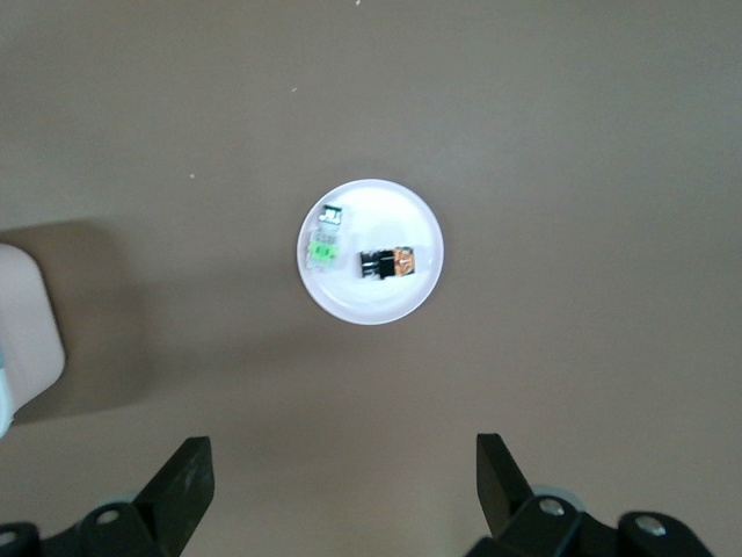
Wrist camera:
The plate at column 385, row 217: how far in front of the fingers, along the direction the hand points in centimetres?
Moving straight along its axis, the tool tip reaches the level of the plate at column 385, row 217 after 42.6 cm.
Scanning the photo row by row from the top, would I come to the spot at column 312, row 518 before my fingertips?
No.
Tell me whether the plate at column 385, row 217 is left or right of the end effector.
The lateral correction needed for the plate at column 385, row 217 is to the right.
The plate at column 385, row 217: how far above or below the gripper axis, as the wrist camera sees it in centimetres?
In the gripper frame, the plate at column 385, row 217's up/down displacement from the approach line is 9.1 cm up.
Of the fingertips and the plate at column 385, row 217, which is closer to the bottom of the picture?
The fingertips are nearer the bottom of the picture than the plate at column 385, row 217.
